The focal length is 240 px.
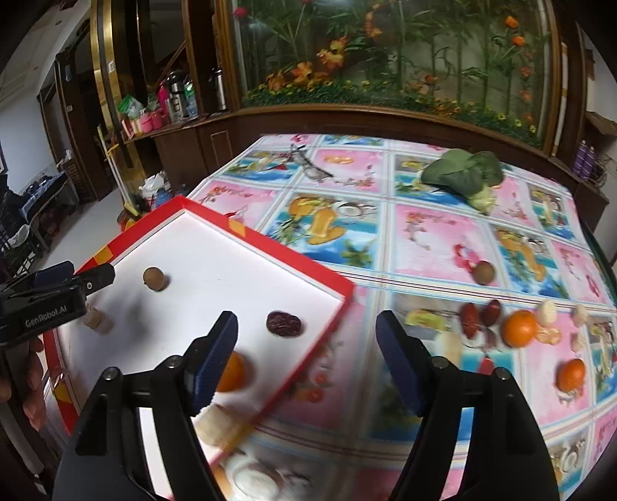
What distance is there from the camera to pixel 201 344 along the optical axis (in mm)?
82

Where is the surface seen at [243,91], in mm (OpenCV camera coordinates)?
(-342, -893, 1051)

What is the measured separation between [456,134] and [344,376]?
114.1cm

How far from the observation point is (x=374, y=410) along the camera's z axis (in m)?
0.125

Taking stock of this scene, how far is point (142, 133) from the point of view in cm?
118.9

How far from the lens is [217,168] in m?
1.270

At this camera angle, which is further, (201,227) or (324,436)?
(201,227)

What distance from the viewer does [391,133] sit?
950 mm

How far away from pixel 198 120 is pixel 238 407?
1404 mm

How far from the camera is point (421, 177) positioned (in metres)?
0.312

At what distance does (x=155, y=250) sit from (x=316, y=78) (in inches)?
43.08

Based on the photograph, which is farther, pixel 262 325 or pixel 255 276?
pixel 255 276

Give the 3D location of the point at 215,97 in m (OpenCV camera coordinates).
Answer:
(-0.540, -0.935, 1.120)

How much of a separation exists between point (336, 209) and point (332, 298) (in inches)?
5.26

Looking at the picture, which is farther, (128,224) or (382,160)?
(128,224)

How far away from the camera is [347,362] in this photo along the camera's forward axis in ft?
0.502

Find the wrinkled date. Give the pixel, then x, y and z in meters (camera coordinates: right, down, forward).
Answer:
(284, 323), at (-0.015, 0.048, 0.160)

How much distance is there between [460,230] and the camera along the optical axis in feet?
0.799
